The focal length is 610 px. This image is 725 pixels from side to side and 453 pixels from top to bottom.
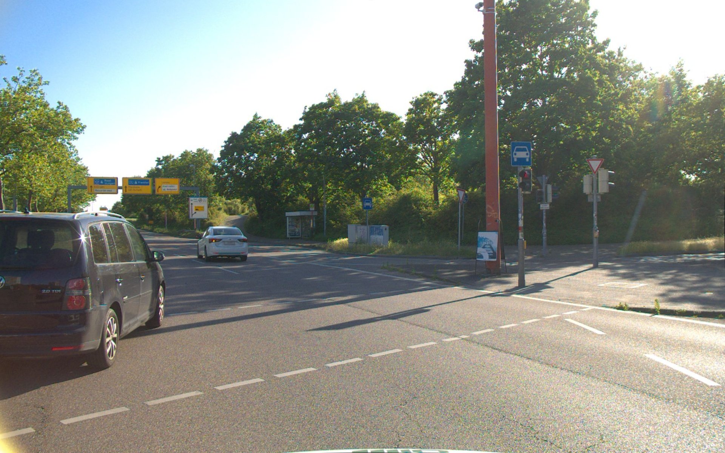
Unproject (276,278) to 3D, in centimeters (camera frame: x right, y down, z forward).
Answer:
(-259, 151, 1722)

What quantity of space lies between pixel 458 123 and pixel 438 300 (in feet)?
90.6

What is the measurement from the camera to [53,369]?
17.5 ft

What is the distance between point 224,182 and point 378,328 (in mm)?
57992

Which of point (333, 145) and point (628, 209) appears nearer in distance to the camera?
point (628, 209)

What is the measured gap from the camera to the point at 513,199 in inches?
1488

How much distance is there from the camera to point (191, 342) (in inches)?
310

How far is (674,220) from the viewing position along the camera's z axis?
121ft

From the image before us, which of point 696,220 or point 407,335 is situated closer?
point 407,335

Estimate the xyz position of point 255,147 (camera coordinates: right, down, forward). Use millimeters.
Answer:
(-11390, -7193, 61236)

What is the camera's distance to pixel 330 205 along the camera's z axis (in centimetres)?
5562

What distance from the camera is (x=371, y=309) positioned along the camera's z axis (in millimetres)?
10911

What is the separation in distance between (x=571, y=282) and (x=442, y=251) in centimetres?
1299

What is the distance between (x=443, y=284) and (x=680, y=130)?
26386mm

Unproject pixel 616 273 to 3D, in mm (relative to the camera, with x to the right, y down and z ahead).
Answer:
(6734, 1315, 16586)

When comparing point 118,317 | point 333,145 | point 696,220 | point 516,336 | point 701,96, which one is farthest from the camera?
point 333,145

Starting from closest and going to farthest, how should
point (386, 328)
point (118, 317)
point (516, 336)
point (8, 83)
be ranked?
point (118, 317)
point (516, 336)
point (386, 328)
point (8, 83)

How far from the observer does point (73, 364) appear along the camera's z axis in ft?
18.2

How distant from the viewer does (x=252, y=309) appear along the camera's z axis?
10.9m

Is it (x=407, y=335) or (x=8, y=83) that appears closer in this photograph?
(x=407, y=335)

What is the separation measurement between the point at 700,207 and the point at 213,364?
44943 millimetres

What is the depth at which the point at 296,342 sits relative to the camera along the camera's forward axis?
7901 mm

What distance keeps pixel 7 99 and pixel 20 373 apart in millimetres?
35774
